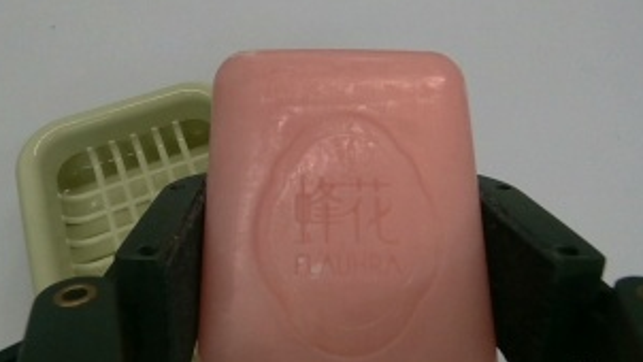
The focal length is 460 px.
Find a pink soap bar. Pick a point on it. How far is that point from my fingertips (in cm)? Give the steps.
Where the fingertips would meet: pixel (324, 212), depth ~ 11.4 cm
Pink soap bar: pixel (345, 341), depth ~ 6.7 cm
Forward = object depth - fingertip depth = 6.7 - 11.4 = -4.7 cm
Right of the fingertips ~ -0.1 cm
Down from the fingertips ~ 1.6 cm
Distance = sqrt(forward**2 + right**2 + down**2) = sqrt((-4.7)**2 + (-0.1)**2 + 1.6**2) = 5.0 cm
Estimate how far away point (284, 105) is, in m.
0.08
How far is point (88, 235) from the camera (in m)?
0.17
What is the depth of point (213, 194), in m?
0.08
